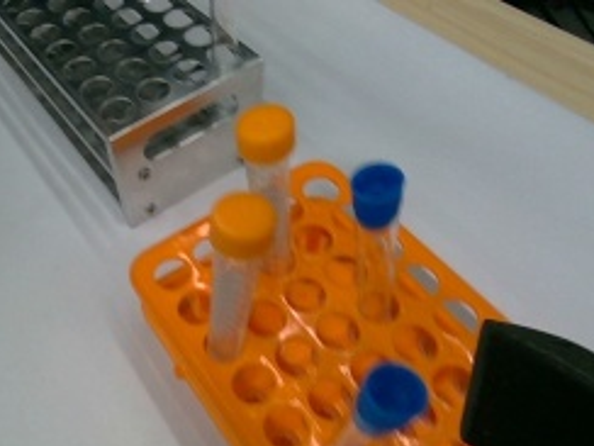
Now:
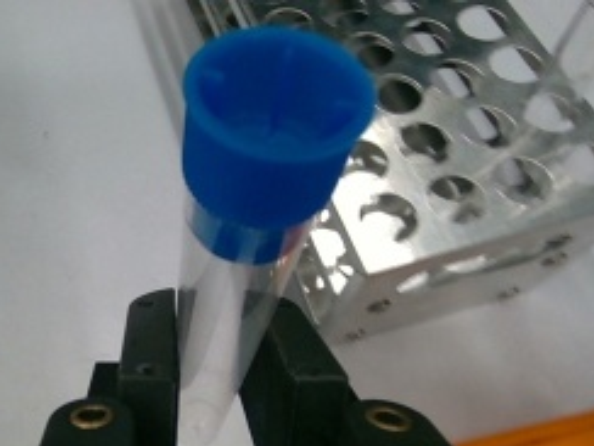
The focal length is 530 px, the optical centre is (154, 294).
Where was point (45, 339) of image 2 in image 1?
out of view
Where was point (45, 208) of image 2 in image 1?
out of view
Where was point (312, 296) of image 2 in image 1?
[115, 192]
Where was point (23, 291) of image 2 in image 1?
out of view
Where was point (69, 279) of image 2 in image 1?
out of view
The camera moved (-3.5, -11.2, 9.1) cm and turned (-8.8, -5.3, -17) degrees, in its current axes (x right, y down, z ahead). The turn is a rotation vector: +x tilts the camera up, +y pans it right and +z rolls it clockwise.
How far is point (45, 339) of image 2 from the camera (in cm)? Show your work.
In image 1: out of view, so can't triangulate
Estimated depth ~ 24.2 cm
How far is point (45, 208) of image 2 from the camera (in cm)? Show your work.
In image 1: out of view, so can't triangulate
Estimated depth ~ 27.2 cm
